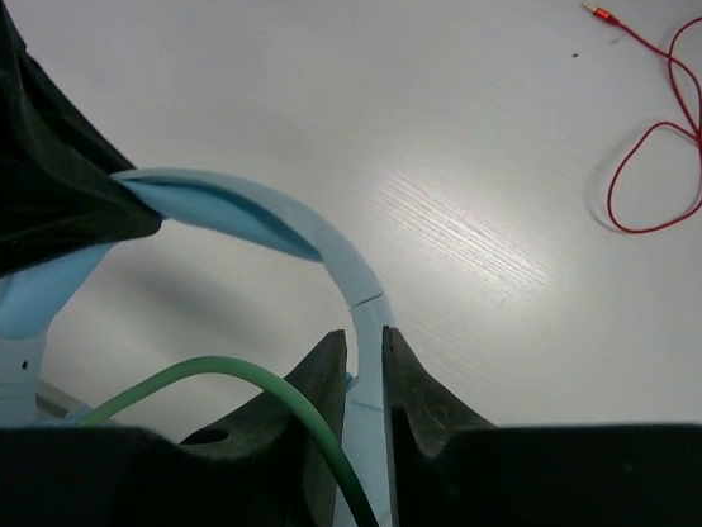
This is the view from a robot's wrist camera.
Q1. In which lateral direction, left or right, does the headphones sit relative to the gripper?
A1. left

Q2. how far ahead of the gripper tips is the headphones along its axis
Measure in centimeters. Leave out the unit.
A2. 4.3

